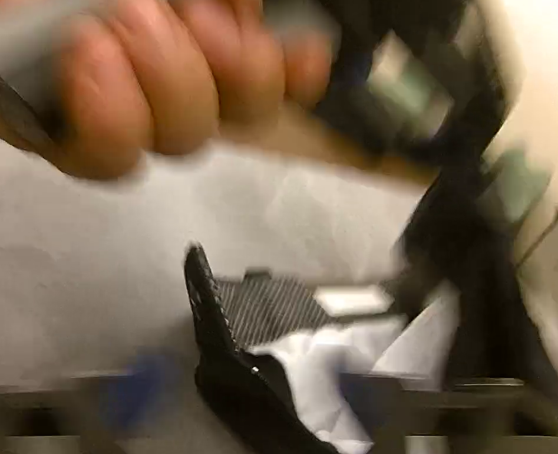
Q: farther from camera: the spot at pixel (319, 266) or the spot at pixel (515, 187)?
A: The spot at pixel (515, 187).
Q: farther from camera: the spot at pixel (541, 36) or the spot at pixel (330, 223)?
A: The spot at pixel (541, 36).
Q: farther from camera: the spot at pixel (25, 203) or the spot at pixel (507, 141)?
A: The spot at pixel (507, 141).
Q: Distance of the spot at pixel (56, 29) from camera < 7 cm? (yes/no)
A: No.
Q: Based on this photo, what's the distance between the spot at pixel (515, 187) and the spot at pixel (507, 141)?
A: Roughly 28.6 cm.
